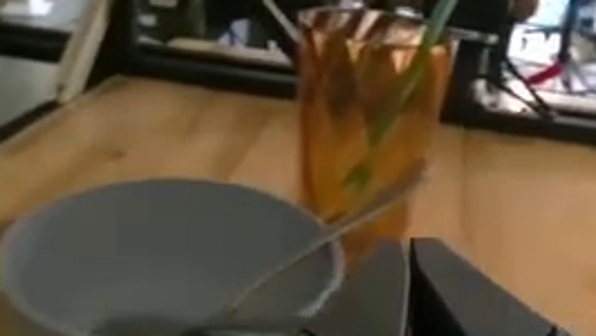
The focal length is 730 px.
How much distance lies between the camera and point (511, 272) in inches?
19.05

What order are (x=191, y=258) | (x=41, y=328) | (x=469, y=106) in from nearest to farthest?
(x=41, y=328) → (x=191, y=258) → (x=469, y=106)

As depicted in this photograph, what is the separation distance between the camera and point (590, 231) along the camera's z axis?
21.65 inches

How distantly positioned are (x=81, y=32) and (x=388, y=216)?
1.456ft

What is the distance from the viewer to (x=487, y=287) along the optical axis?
8.6cm

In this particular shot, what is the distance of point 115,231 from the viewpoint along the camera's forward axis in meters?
0.38

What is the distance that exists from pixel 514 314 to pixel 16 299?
0.25 meters

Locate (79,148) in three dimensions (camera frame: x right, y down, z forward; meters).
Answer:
(-0.176, -0.016, 0.609)

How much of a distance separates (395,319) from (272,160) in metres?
0.55

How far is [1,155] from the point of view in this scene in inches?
22.85

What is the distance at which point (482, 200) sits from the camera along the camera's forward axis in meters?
0.59

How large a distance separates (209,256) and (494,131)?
1.461ft

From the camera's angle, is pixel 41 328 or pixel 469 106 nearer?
pixel 41 328

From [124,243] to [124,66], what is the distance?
45.0 centimetres

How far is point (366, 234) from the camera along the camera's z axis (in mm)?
425

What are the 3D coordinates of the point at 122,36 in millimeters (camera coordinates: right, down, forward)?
(-184, -139, 786)

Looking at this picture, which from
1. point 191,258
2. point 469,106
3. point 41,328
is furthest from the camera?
point 469,106

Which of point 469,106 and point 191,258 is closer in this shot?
point 191,258

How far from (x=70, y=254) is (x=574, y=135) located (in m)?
0.55

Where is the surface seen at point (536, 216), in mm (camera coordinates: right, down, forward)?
(189, 38, 568)

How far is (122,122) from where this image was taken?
67.3 centimetres

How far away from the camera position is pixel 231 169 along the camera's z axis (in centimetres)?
59.8
